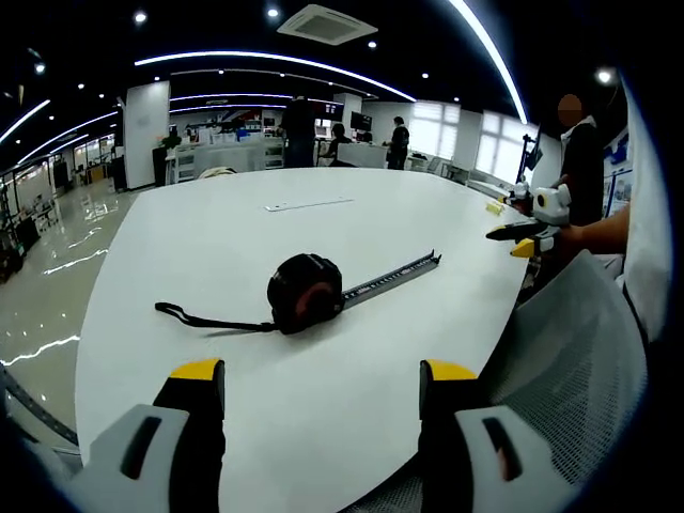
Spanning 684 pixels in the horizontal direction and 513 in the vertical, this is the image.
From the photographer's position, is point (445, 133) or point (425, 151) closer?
point (445, 133)

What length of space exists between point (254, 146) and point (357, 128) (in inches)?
143.45

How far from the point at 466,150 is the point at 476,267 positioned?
19.905 feet

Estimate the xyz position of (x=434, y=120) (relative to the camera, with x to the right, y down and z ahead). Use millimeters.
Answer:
(2956, -4072, 5132)

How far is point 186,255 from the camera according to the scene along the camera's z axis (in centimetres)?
36.1

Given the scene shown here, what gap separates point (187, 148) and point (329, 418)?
3437mm

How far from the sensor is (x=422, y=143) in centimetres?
564.6

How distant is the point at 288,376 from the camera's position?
205 mm

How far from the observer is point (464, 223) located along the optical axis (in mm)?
704

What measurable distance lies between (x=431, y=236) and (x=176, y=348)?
58.8 cm

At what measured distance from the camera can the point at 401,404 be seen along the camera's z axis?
185 mm

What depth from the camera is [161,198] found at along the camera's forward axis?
65.6 cm

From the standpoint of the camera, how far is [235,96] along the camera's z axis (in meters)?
4.957

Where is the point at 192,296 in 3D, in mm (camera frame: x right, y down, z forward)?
(-202, 52, 278)

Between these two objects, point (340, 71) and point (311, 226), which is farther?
point (340, 71)

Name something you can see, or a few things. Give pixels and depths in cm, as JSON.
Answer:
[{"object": "tape measure", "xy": [306, 292], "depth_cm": 22.9}]

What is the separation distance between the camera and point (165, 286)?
28.3 cm

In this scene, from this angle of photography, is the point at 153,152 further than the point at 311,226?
Yes
